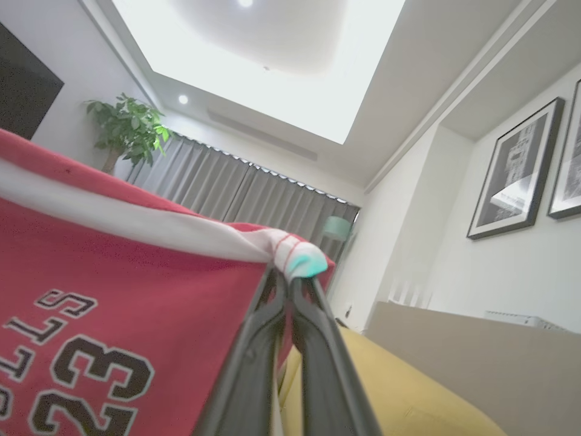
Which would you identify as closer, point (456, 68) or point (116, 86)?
point (456, 68)

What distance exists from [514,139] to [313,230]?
2.579 meters

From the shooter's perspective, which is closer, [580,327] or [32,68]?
[580,327]

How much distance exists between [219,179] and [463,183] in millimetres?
2917

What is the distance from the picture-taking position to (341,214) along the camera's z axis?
12.939 ft

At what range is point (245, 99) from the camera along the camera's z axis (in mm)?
3209

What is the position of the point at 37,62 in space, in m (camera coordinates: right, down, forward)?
(-1.927, -1.193, 2.263)

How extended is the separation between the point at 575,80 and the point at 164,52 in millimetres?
3218

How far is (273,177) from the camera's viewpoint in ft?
13.206

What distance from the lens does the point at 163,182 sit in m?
3.946

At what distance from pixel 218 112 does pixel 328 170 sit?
157.5cm

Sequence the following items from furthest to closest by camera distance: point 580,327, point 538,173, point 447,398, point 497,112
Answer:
1. point 497,112
2. point 538,173
3. point 580,327
4. point 447,398

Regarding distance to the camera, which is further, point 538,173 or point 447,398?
point 538,173

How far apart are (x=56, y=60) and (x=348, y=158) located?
2854 mm

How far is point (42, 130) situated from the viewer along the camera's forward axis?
2578 mm

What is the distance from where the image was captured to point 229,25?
93.71 inches

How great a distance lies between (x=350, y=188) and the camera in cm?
396.0

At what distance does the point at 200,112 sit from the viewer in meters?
4.025

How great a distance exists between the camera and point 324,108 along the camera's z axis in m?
2.767

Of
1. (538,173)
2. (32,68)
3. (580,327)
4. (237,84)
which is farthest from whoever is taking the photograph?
(237,84)

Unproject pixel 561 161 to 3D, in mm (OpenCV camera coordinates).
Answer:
(1012, -210, 1112)

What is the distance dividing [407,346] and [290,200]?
9.590 feet

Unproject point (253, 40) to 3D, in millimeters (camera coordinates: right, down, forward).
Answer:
(-286, -1381, 2416)
